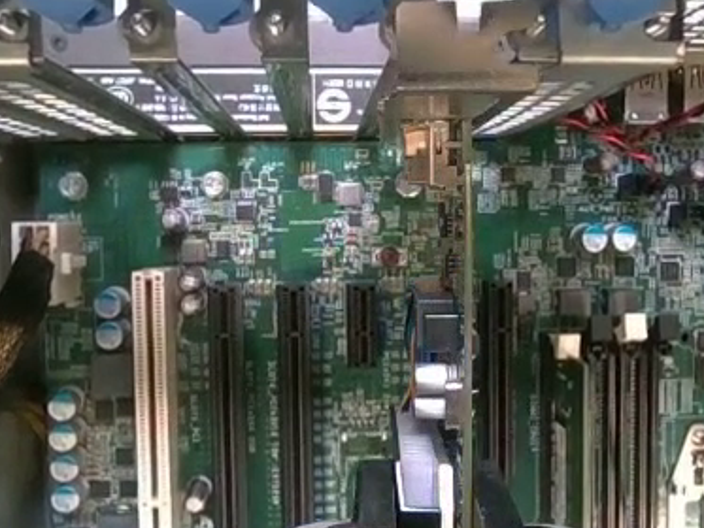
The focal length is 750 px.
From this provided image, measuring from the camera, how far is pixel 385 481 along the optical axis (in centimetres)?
13.5

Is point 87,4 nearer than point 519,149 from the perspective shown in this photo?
Yes

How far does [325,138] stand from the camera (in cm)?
22.4

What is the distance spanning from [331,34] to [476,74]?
2.5 cm

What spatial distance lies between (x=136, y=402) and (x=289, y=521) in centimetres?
5.9

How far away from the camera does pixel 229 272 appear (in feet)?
0.742

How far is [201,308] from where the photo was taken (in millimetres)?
221

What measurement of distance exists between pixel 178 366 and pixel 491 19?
0.486 feet

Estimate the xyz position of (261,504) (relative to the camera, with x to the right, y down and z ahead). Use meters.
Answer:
(-0.028, 0.074, 0.228)

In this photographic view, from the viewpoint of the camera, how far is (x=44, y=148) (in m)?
0.223

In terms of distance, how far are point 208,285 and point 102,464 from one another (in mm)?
63

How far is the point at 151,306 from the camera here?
21.4 centimetres

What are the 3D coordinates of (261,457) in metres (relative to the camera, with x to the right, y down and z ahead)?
(-0.027, 0.059, 0.228)

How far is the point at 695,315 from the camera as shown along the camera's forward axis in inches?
9.15

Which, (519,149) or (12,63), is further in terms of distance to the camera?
(519,149)

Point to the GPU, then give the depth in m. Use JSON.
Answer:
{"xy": [423, 455], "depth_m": 0.142}

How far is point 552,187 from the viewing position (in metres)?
0.229

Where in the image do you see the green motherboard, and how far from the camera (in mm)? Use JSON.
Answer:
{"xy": [259, 219], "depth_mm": 226}
